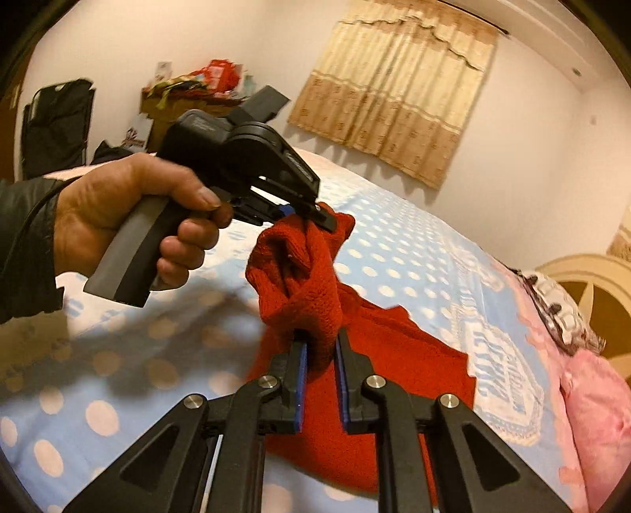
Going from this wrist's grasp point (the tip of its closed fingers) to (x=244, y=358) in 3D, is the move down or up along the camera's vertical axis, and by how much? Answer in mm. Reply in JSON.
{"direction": "down", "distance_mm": 36}

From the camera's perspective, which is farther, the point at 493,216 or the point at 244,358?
the point at 493,216

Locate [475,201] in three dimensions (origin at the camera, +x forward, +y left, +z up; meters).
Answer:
(1.649, -1.301, 0.591)

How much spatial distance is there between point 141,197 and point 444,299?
507 mm

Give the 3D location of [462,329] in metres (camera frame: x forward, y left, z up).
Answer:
(0.392, -0.269, -0.107)

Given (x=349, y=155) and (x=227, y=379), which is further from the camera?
(x=349, y=155)

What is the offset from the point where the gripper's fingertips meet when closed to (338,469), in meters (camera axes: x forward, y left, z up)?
(0.010, -0.014, -0.111)

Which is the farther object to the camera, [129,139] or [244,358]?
[129,139]

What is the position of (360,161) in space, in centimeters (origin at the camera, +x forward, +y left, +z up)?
(184.3, -34.5, 91.7)

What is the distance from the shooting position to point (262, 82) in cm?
204.5

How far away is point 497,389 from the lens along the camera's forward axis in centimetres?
28.9

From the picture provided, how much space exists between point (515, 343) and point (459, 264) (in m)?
0.33

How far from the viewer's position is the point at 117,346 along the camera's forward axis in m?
0.14

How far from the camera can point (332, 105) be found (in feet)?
5.58

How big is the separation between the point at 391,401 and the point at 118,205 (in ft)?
0.52

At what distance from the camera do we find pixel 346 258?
0.42 m

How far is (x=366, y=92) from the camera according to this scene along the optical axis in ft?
4.92

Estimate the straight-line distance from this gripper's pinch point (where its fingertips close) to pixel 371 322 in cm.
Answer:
17.6

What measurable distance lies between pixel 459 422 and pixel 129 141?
2411 millimetres

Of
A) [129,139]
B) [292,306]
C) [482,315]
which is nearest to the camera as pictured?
[292,306]

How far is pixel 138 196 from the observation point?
10.9 centimetres

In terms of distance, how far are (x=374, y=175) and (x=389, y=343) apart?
1.84 m

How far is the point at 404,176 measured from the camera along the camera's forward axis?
178.6cm

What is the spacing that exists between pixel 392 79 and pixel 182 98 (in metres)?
1.57

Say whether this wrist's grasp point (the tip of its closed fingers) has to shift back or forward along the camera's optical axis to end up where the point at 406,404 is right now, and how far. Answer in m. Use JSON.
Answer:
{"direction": "back", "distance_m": 0.069}

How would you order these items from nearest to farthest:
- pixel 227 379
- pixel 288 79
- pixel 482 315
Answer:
pixel 227 379
pixel 482 315
pixel 288 79

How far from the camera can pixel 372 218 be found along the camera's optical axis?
26.60 inches
